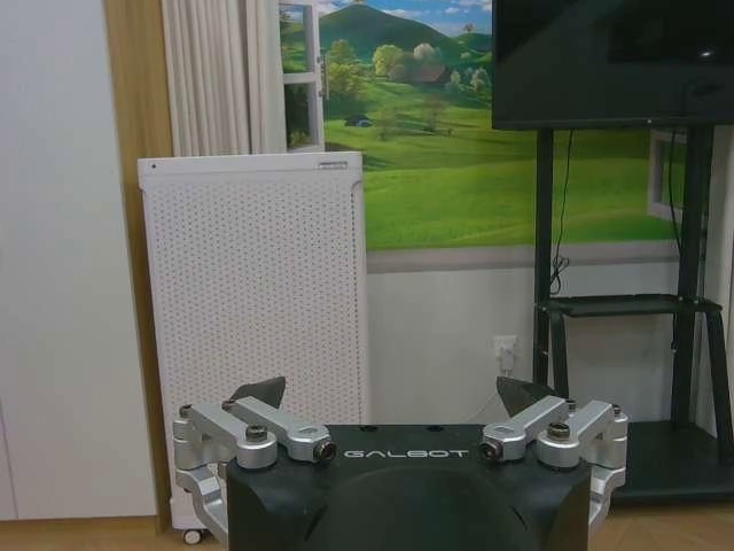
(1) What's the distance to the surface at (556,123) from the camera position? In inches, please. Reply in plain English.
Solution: Seen from the camera, the surface at (556,123) lies at a depth of 53.3 in.
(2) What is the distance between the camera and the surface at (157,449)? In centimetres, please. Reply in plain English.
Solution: From the lens, the surface at (157,449) is about 127.0 cm away.
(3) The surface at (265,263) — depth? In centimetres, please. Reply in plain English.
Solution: The z-distance from the camera to the surface at (265,263) is 114.8 cm.
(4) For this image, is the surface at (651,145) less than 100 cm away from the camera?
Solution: No.
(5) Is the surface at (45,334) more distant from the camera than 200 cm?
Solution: No.
